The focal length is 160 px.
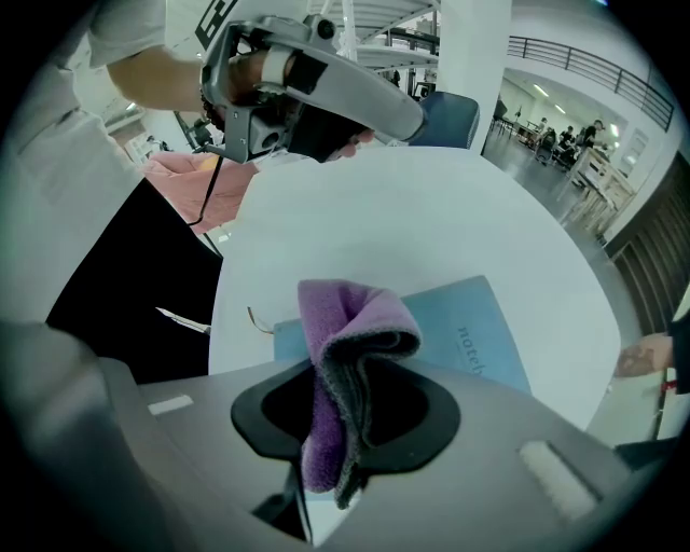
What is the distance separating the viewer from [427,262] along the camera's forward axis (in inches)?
6.74

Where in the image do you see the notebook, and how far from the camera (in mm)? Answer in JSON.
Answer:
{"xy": [480, 334], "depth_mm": 122}

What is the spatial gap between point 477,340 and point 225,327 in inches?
10.11

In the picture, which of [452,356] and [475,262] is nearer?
[452,356]

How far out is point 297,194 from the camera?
26.4 centimetres

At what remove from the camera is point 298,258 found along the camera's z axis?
191 mm

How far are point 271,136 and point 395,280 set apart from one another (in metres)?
0.19

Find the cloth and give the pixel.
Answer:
(352, 339)

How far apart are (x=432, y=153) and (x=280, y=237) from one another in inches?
16.28

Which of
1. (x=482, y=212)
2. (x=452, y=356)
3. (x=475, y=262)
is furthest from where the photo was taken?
(x=482, y=212)

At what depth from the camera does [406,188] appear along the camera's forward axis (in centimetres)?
24.8

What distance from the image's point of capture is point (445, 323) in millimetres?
133

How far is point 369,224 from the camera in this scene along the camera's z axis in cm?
20.8

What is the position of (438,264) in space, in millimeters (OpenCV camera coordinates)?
(103, -8, 168)

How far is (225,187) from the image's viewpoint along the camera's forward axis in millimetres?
726

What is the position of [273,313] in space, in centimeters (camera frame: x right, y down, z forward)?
(-7.5, 4.3, 15.6)

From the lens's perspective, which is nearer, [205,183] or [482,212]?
[482,212]

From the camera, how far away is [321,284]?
12.4cm

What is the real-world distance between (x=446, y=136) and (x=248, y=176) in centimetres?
103.0
